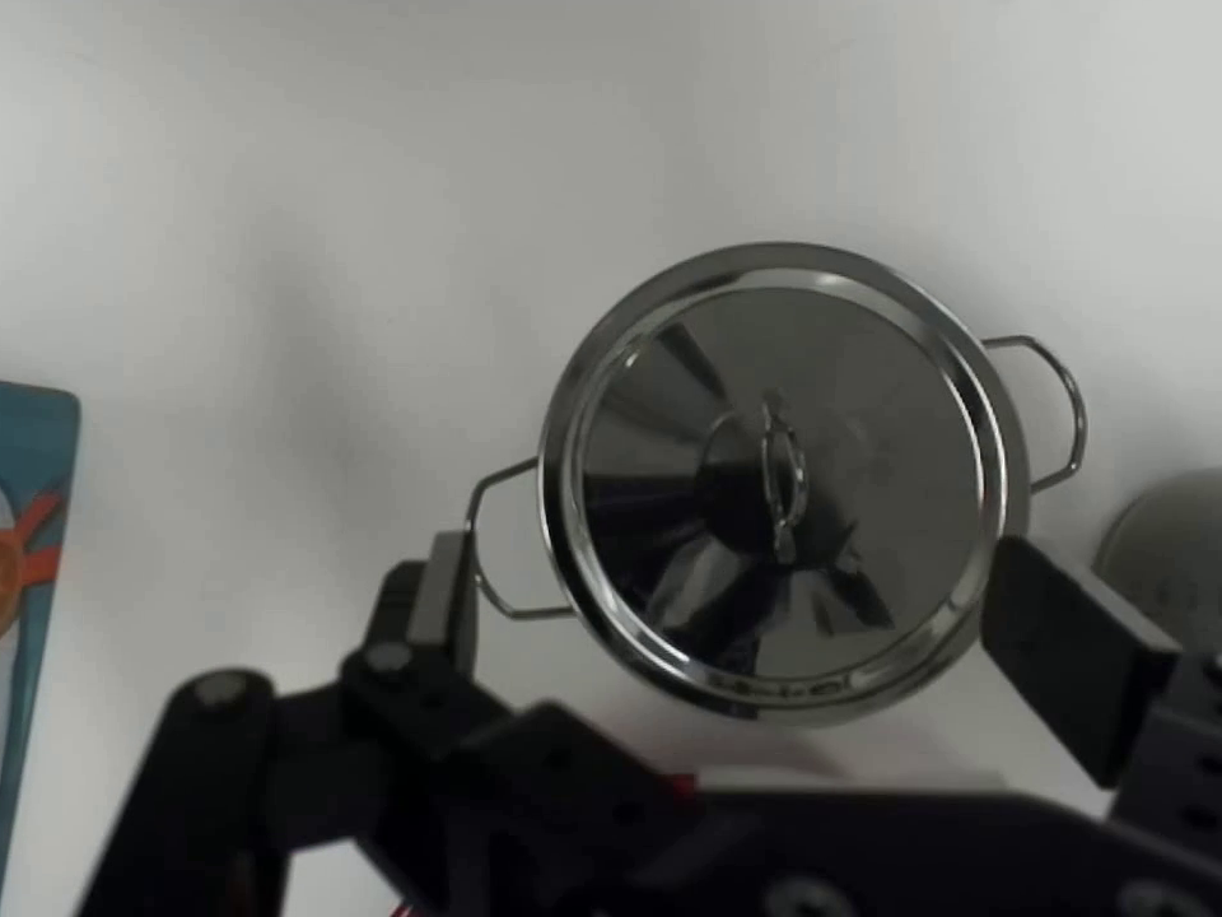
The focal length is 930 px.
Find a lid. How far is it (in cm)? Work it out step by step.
Position in the image: (858, 427)
Opposite edges: (682, 700), (877, 262)
Span in pixels = √((877 - 682)² + (700 - 262)²) = 479 px
True span ≈ 9.7 cm
Distance from the camera = focal length × true span / span in pixels = 930 × 9.7 / 479 = 18.8 cm
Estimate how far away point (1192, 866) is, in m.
0.077
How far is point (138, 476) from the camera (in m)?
0.264
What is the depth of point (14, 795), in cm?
26.1
